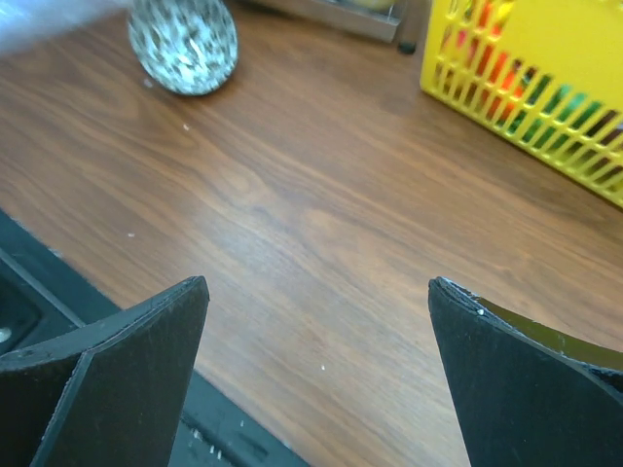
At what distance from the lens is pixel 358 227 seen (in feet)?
1.32

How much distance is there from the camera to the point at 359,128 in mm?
451

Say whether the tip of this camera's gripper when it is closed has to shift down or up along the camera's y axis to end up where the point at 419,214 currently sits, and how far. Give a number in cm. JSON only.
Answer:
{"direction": "up", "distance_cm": 4.5}

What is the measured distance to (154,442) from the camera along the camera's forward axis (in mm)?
103

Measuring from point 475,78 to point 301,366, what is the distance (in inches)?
13.35

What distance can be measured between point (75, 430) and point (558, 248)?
0.44m

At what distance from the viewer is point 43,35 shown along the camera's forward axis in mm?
503

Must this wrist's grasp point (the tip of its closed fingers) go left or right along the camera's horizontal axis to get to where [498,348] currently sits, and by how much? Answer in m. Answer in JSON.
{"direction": "right", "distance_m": 0.044}

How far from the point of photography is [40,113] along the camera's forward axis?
45.4 centimetres

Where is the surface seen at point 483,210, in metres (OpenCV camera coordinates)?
(0.177, -0.031, 0.413)

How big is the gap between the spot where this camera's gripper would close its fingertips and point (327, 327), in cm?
22.4

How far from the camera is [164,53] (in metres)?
0.46

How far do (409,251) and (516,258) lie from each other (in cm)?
11.1

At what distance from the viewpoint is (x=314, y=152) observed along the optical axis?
0.44m

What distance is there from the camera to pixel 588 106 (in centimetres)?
34.3

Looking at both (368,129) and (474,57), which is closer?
(474,57)

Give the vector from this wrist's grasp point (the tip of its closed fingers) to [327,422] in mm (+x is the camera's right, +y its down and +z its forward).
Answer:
(9, 142, 184)

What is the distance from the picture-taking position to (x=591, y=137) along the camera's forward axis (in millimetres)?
366

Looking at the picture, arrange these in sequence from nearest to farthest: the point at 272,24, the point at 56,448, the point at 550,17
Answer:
the point at 56,448
the point at 550,17
the point at 272,24

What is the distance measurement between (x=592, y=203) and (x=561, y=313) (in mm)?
137

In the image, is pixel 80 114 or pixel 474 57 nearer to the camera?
pixel 474 57

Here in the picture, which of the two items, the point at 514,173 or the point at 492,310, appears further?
the point at 514,173

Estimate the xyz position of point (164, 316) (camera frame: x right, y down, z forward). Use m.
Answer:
(-0.044, 0.022, 0.109)

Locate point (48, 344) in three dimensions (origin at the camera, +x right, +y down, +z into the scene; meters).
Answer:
(-0.060, 0.023, 0.083)

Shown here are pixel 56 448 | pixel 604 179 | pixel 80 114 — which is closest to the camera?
pixel 56 448

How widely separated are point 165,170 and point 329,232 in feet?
0.64

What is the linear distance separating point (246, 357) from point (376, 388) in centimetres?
12.1
